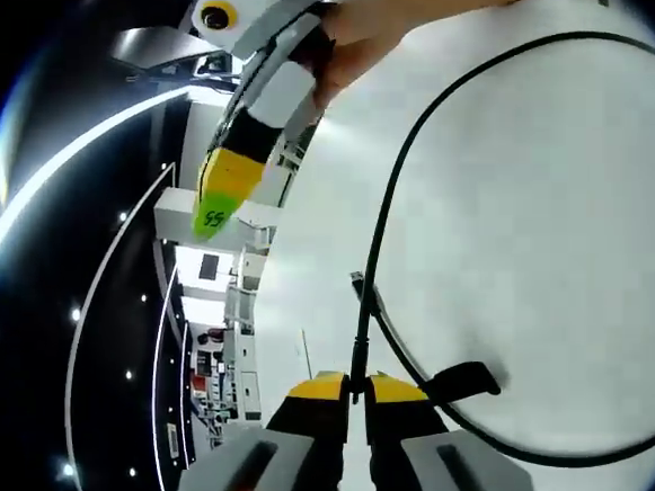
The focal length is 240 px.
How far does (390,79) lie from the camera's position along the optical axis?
0.266 m

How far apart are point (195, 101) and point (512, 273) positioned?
17.642ft

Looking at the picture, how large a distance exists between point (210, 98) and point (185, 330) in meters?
5.971

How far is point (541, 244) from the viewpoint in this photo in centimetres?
8.7

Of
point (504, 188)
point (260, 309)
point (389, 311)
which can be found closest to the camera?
point (504, 188)

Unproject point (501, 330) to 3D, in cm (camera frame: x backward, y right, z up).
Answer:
(-10.0, 9.6, -4.7)

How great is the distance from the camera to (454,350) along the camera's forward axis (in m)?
0.126

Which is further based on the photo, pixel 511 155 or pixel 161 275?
pixel 161 275

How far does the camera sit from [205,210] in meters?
0.123

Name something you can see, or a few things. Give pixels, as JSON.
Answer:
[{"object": "black charging cable", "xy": [383, 217]}]

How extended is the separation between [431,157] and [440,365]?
6.55 inches

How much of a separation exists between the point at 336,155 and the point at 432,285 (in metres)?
0.306

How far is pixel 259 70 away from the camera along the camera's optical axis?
9.6cm

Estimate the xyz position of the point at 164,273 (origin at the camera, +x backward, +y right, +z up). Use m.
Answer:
(-4.848, -4.086, -0.603)

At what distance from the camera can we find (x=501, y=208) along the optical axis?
4.53 inches

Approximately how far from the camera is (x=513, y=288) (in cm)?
9.9

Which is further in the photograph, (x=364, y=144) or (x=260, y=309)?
(x=260, y=309)

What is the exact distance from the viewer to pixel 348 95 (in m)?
0.408
